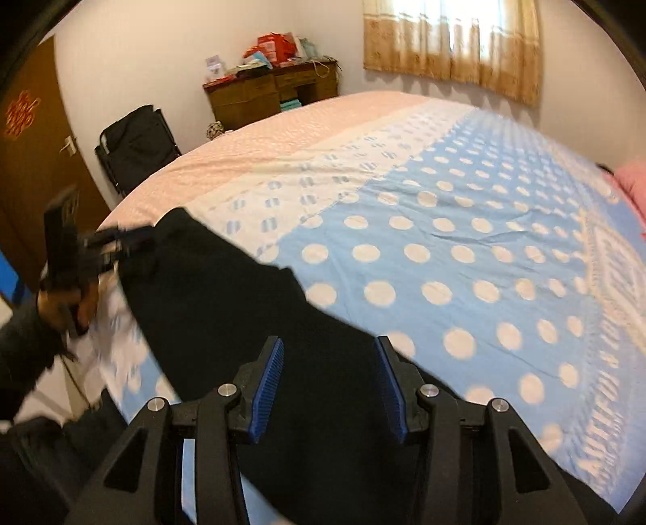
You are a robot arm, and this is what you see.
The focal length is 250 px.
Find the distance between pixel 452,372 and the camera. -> 6.9 in.
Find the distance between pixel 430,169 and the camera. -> 15.4 in.
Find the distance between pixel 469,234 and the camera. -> 10.8 in.
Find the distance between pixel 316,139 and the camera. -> 20.8 in.
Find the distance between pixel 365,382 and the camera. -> 7.0 in.
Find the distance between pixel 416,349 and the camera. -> 7.6 in.
